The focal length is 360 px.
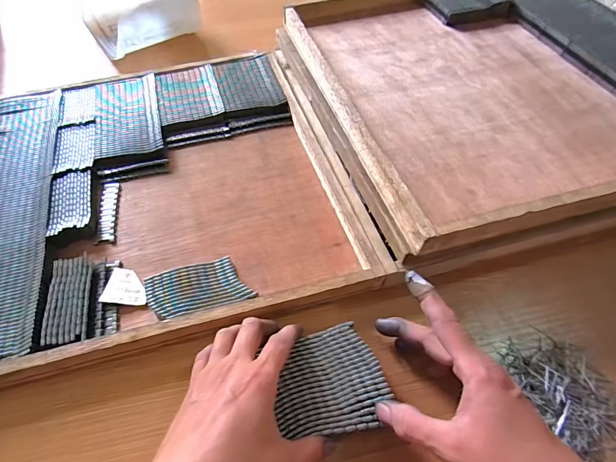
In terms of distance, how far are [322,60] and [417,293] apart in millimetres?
290

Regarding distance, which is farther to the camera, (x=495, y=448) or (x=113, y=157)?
(x=113, y=157)

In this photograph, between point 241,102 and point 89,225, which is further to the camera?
point 241,102

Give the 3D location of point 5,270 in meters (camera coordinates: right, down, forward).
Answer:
(-0.288, 0.038, 0.315)

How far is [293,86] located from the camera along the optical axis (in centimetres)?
49.4

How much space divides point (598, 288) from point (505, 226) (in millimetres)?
142

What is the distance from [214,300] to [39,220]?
21.2 cm

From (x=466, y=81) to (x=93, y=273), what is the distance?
1.502 ft

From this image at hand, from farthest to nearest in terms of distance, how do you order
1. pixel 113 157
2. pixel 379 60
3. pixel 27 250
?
1. pixel 379 60
2. pixel 113 157
3. pixel 27 250

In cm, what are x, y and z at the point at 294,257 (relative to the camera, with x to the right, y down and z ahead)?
(-1.5, 2.7, 36.4)

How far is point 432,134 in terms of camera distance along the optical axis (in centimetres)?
38.8

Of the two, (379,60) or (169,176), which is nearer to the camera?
(169,176)

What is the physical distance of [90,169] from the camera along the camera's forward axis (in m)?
0.39

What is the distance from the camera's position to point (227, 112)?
46.3 cm

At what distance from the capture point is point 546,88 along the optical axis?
1.465ft

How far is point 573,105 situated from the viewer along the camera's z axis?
1.399 ft

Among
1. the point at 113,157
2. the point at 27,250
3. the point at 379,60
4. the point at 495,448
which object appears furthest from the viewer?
the point at 379,60

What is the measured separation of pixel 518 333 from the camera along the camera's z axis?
0.34 metres

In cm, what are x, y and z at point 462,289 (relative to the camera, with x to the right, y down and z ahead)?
(14.3, 5.5, 35.9)

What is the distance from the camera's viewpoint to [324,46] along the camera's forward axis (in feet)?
1.56

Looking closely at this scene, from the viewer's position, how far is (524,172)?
0.36 meters

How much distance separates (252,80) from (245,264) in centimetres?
28.6

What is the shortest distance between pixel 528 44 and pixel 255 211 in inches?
16.26
